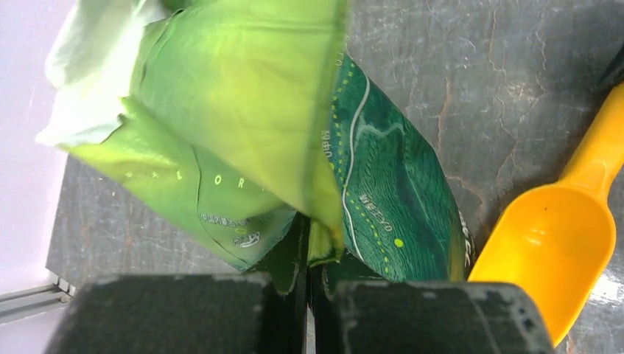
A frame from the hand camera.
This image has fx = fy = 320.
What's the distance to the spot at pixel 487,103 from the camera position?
Approximately 0.249m.
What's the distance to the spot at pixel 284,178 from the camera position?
Approximately 0.114m.
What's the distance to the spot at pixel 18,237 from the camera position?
Approximately 0.479m.
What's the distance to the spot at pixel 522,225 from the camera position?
Approximately 0.212m.
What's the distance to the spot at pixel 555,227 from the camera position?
Approximately 0.204m.
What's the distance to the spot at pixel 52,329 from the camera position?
Approximately 0.461m.
